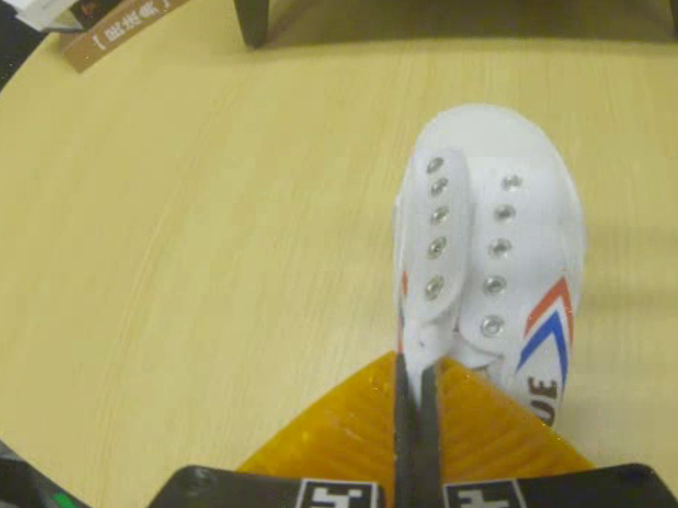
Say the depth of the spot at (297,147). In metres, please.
About 0.286 metres
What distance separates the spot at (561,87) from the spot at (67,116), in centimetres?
About 44.5 centimetres
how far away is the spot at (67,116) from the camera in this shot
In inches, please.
About 15.2 inches
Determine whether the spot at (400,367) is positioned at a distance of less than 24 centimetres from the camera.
Yes
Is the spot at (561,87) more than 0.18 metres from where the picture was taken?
Yes
